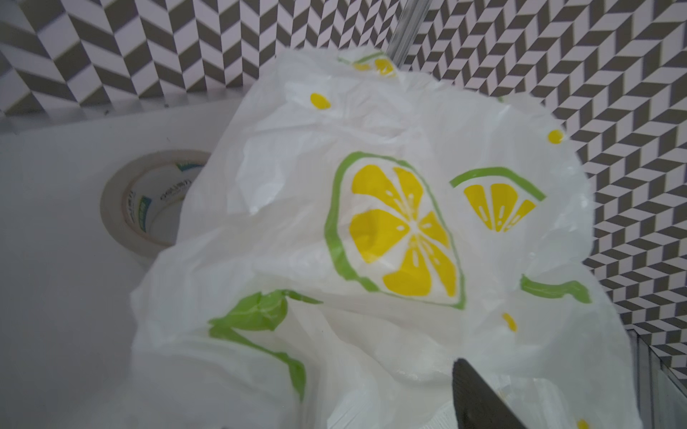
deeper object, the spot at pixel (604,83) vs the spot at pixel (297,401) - The spot at pixel (604,83).
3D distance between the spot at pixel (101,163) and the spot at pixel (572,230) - 42.3cm.
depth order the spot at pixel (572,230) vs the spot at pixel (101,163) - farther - The spot at pixel (101,163).
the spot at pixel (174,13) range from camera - 23.9cm.
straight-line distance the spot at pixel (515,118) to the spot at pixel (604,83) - 32.2cm.
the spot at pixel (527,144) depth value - 19.3cm.
